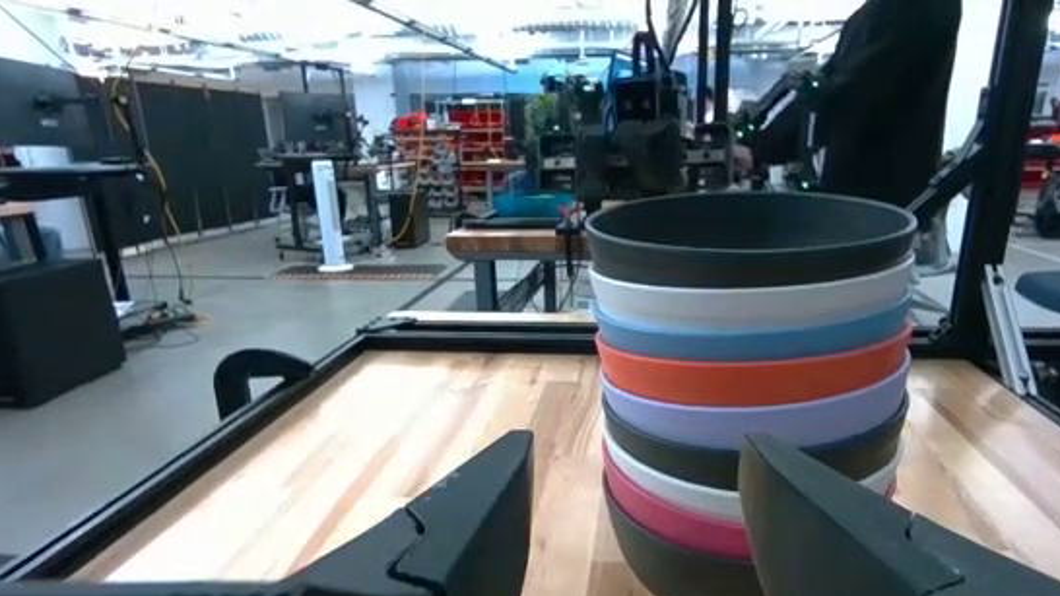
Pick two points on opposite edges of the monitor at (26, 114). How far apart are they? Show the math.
Physical size ≈ 44.9 cm
Edge pixels: (22, 145), (34, 64)
Size in pixels = √((34 - 22)² + (145 - 64)²) = 82 px
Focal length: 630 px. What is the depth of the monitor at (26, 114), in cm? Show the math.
Depth = focal length × physical size / size in pixels = 630 × 44.9 / 82 = 345.0 cm
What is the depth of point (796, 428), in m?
0.244
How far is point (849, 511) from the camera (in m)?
0.075
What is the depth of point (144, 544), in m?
0.409
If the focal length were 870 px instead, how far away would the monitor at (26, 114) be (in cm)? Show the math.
Depth = focal length × physical size / size in pixels = 870 × 44.9 / 82 = 476.4 cm
